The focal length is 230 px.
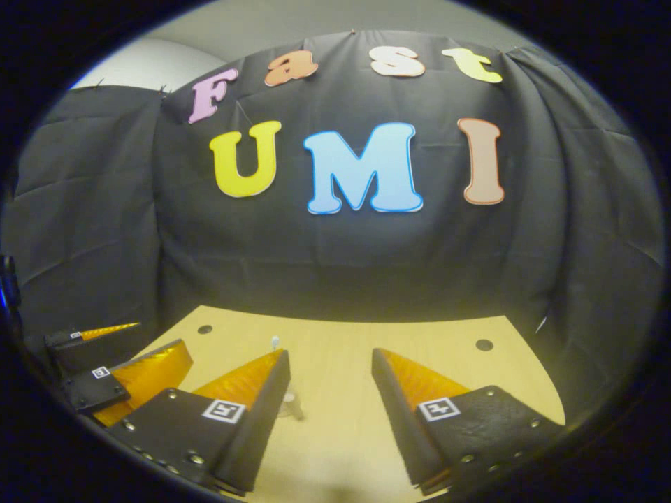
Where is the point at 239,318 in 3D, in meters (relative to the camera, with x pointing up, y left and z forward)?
(-0.267, 0.337, 0.703)

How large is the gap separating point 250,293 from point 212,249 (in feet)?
0.83

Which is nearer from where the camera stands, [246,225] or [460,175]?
[460,175]

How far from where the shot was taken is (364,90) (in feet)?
1.77

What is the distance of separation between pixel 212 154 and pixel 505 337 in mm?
1231

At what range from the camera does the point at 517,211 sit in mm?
548

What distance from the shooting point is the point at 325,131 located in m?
0.60

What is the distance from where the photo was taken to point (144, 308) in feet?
2.45

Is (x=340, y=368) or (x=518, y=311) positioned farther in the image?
(x=518, y=311)

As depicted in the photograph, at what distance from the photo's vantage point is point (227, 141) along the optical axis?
2.179ft

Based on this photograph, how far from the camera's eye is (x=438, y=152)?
55.0 cm

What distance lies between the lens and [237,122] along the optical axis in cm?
64.2

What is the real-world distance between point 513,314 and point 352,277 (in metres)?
0.64

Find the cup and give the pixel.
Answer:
(288,404)

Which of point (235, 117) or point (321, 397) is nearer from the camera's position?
point (321, 397)

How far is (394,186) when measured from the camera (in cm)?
60.4

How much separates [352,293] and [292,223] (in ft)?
1.06

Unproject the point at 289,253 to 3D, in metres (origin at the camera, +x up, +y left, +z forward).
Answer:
(-0.009, 0.152, 0.734)
